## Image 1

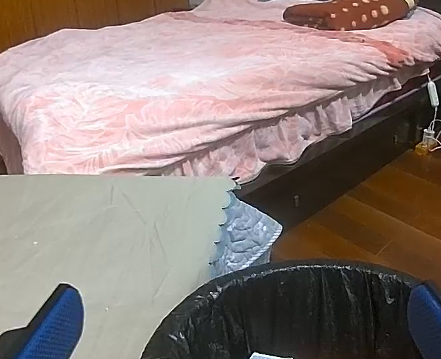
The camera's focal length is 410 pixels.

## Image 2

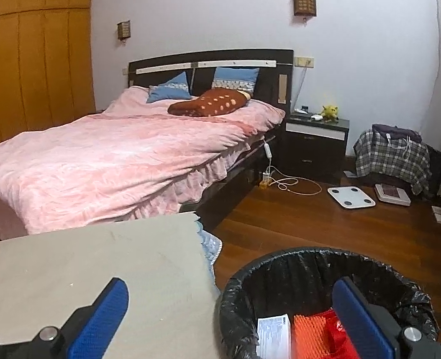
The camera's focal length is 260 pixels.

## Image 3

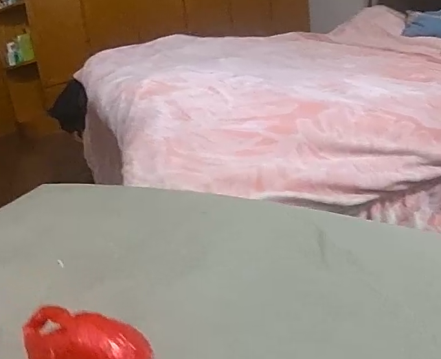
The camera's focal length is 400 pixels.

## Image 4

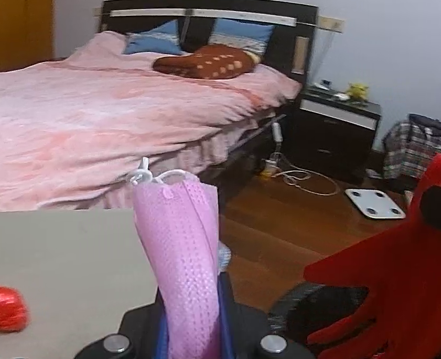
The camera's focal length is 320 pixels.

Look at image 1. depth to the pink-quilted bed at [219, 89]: 1.05 m
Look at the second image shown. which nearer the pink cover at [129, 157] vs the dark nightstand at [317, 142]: The pink cover
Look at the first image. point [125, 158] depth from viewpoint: 0.88 m
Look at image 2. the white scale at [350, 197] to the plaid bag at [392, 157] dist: 0.50 m
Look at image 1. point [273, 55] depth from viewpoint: 1.26 m
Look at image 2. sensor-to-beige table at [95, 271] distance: 0.42 m
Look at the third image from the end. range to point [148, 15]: 2.51 m
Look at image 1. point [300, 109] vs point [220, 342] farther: Point [300, 109]
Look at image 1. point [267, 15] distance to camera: 2.01 m
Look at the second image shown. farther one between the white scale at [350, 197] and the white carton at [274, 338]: The white scale
